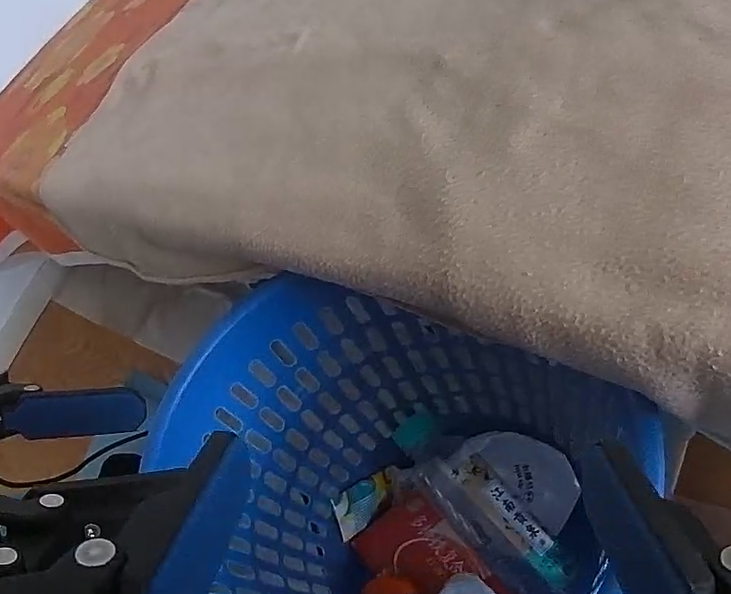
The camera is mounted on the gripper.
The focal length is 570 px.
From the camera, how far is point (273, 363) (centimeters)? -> around 34.5 centimeters
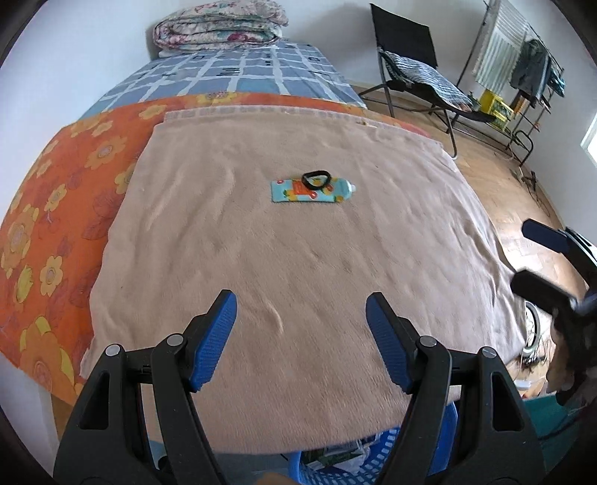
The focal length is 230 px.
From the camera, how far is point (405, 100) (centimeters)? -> around 159.4 centimeters
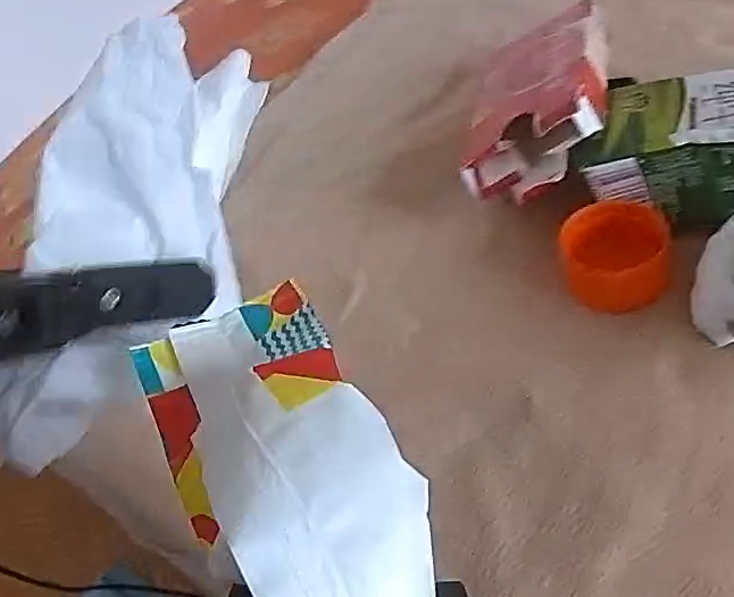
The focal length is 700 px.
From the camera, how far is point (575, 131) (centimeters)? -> around 28.2 centimeters
